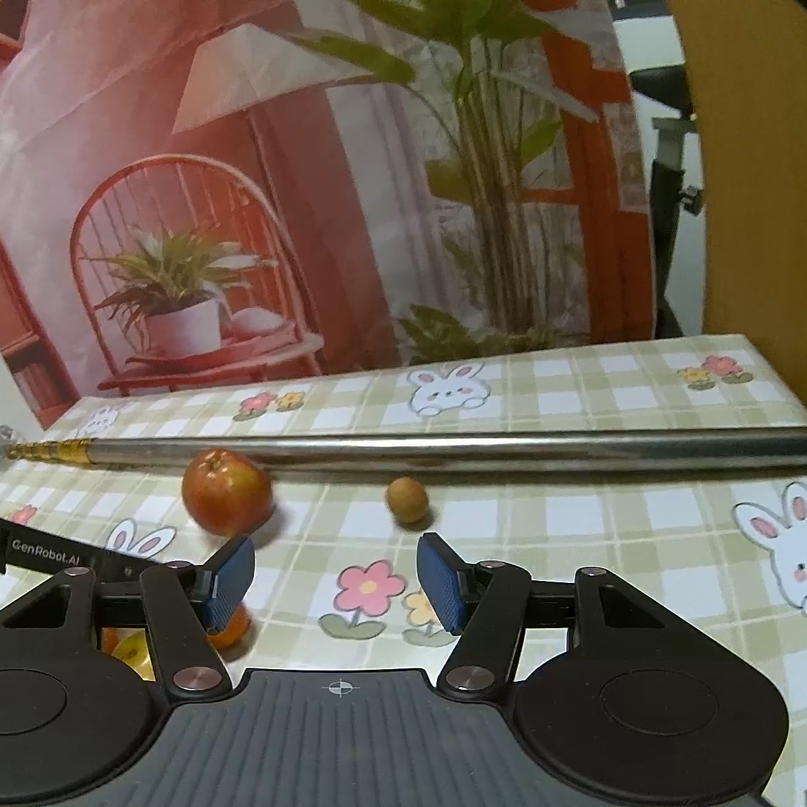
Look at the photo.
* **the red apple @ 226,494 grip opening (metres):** 0.065
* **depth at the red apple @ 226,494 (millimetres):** 293
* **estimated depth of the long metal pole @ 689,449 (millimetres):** 226
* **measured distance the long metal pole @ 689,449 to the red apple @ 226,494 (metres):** 0.298
